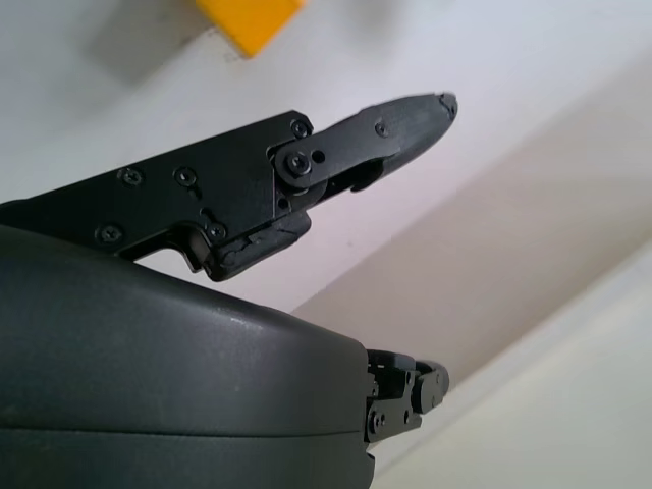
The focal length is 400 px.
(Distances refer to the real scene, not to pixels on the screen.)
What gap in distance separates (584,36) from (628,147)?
20.9 centimetres

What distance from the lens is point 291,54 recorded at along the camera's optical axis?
0.978 feet

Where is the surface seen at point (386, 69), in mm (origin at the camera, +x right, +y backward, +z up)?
(47, -364, 161)

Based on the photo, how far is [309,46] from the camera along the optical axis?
30.0 cm

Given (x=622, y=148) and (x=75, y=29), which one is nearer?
(x=75, y=29)

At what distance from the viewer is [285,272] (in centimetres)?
53.6

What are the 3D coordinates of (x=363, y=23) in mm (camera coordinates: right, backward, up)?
(22, -312, 174)

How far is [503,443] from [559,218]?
346 millimetres

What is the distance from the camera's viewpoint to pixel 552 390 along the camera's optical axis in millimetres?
579

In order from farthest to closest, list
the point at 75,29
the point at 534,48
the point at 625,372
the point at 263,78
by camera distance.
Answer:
the point at 625,372
the point at 534,48
the point at 263,78
the point at 75,29

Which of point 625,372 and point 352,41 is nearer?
point 352,41

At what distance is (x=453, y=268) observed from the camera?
0.619 m

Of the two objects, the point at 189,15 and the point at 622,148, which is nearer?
the point at 189,15

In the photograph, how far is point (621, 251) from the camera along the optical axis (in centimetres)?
56.5

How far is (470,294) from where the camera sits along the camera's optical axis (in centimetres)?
60.5

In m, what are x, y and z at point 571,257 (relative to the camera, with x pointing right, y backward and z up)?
(0.346, -0.582, -0.017)

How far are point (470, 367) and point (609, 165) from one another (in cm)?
36.9

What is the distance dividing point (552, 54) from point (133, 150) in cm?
47.4

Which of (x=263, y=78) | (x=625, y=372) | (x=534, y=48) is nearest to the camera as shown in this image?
(x=263, y=78)

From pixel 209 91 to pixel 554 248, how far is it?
20.88 inches

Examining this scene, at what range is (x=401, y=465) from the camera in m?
0.628

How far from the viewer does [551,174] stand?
24.23 inches

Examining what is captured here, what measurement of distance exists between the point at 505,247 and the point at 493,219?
0.153 ft
